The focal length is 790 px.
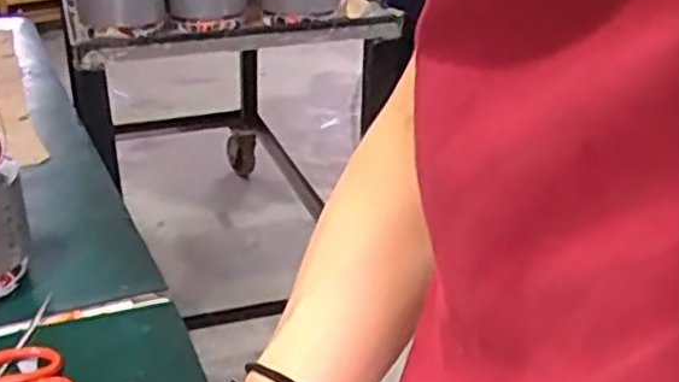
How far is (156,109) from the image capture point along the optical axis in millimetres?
2463

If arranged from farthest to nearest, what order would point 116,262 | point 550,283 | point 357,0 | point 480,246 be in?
point 357,0 → point 116,262 → point 480,246 → point 550,283

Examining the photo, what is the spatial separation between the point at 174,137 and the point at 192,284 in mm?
525

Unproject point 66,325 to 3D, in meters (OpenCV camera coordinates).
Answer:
(-0.265, 0.131, 0.742)

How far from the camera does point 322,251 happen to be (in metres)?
0.394

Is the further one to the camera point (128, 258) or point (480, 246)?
point (128, 258)

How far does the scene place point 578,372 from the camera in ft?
0.640

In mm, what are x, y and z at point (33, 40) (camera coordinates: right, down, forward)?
(-616, -304, 1546)

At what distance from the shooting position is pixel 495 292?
238mm

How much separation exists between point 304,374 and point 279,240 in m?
1.958

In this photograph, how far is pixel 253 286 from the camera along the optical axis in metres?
2.224

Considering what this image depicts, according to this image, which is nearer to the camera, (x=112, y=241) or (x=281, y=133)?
(x=112, y=241)

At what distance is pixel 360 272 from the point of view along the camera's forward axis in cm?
38.7

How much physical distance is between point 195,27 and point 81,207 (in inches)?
18.93

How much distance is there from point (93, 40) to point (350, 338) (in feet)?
3.433

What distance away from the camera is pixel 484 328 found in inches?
9.78

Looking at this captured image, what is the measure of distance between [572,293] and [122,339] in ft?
2.005

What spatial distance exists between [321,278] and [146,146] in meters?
2.101

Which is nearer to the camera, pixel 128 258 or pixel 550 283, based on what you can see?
pixel 550 283

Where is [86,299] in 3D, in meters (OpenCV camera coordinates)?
(-0.258, 0.111, 0.781)

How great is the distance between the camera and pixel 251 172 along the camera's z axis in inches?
96.49

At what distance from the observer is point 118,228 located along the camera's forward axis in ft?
3.010

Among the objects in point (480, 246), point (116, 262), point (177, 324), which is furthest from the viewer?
point (116, 262)
